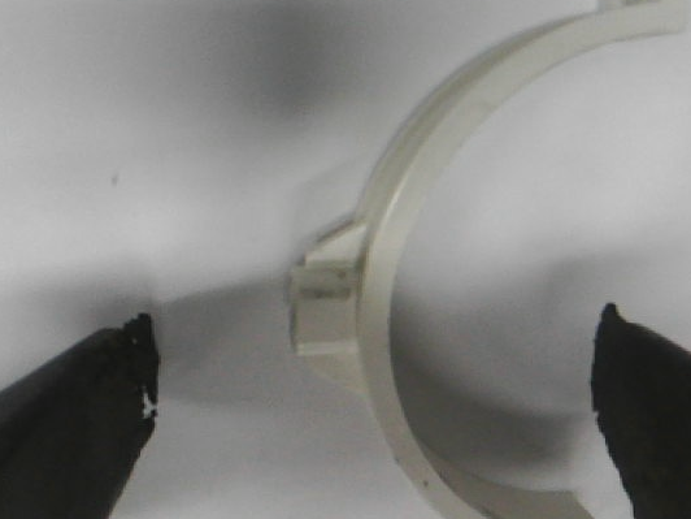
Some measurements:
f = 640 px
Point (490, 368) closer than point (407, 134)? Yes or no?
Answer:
no
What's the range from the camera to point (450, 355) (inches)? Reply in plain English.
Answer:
The camera sees point (450, 355) at a depth of 5.9 inches.
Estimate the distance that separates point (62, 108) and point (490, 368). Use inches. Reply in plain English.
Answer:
A string stretched from point (62, 108) to point (490, 368) would measure 4.3 inches.
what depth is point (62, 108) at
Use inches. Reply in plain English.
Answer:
The distance between the camera and point (62, 108) comes out to 4.9 inches.
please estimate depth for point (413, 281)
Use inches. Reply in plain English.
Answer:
Point (413, 281) is at a depth of 5.7 inches.
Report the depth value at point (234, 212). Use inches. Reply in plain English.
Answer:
The z-distance from the camera to point (234, 212) is 5.3 inches.
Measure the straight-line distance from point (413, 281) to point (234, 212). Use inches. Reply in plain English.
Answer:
distance from point (413, 281) to point (234, 212) is roughly 1.7 inches
